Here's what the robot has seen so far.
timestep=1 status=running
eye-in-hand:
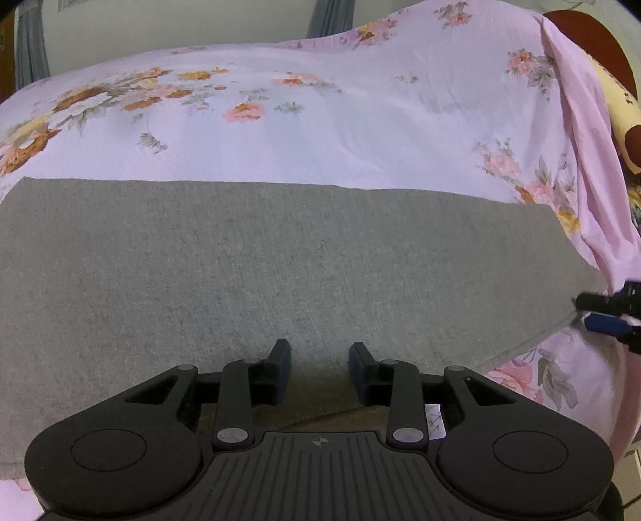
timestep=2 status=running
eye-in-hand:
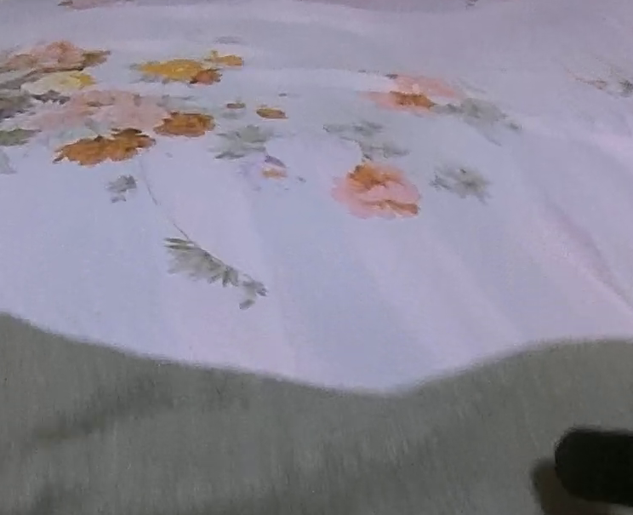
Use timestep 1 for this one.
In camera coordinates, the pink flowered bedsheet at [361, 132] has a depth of three hundred fifty-five millimetres.
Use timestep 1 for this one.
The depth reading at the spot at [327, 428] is one hundred thirty millimetres.
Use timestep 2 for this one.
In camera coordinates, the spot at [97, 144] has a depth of four hundred two millimetres.
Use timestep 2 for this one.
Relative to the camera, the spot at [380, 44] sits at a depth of seven hundred thirteen millimetres.
